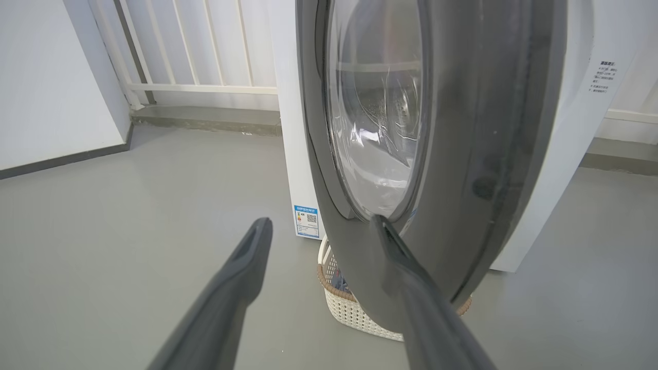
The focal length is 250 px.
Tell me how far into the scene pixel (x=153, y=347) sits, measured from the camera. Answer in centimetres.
About 49.1 cm from the camera.

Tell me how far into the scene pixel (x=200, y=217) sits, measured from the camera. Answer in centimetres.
About 84.9 cm from the camera.

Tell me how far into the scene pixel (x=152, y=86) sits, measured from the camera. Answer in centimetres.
About 149.9 cm from the camera.

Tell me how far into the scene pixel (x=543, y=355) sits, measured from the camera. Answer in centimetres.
About 46.5 cm from the camera.

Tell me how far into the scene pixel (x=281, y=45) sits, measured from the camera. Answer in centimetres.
About 46.4 cm from the camera.

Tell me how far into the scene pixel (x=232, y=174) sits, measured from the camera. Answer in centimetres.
About 108.8 cm from the camera.

